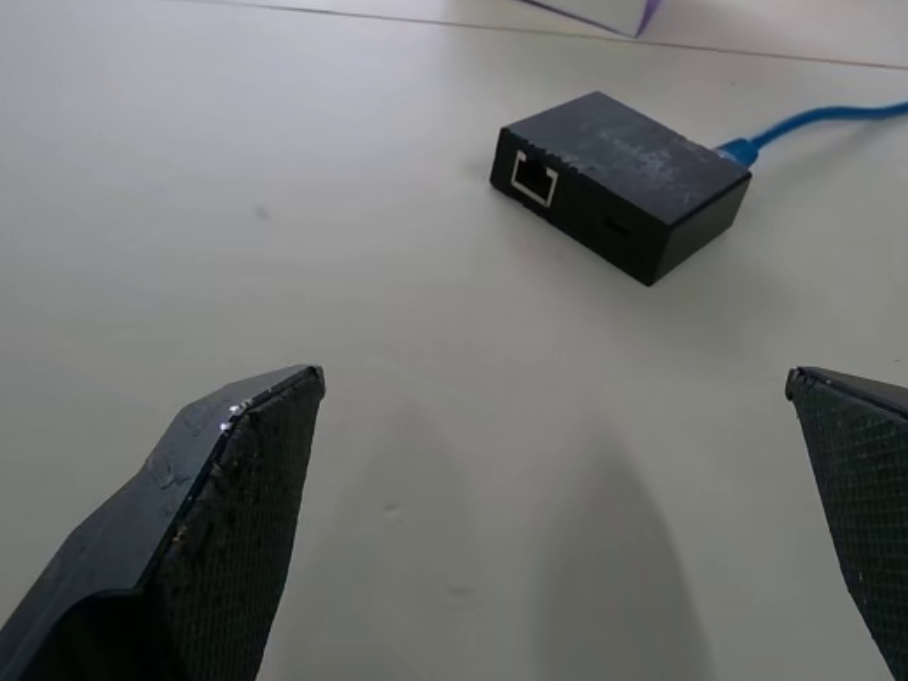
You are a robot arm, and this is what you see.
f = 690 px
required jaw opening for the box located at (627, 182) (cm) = 6
